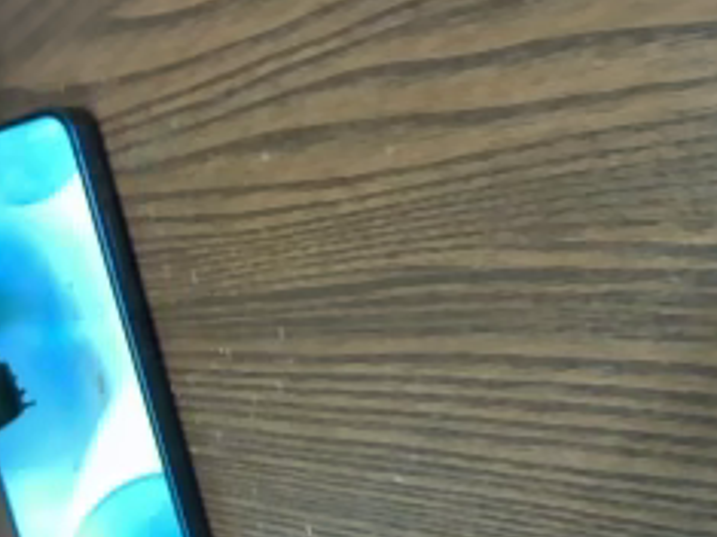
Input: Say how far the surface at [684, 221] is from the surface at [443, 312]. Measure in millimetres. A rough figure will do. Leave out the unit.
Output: 60
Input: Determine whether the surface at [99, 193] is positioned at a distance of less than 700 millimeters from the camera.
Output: Yes.
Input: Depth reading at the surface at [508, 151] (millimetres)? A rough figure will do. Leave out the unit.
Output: 173
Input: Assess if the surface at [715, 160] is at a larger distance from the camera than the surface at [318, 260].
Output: No.
